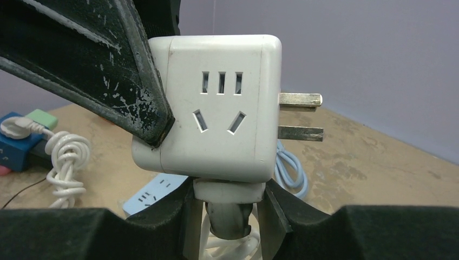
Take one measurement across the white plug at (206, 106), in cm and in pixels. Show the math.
True span ≈ 5.4 cm
Edges: (201, 177), (213, 35)
Span in pixels = √((213 − 201)² + (177 − 35)²) = 143 px
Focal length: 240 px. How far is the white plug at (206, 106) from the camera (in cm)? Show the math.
Depth = focal length × true span / span in pixels = 240 × 5.4 / 143 = 9.1 cm
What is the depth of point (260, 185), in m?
0.098
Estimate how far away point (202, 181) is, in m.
0.099
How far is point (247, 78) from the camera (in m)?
0.084
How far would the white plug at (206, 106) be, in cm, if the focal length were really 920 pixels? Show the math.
Depth = focal length × true span / span in pixels = 920 × 5.4 / 143 = 34.7 cm
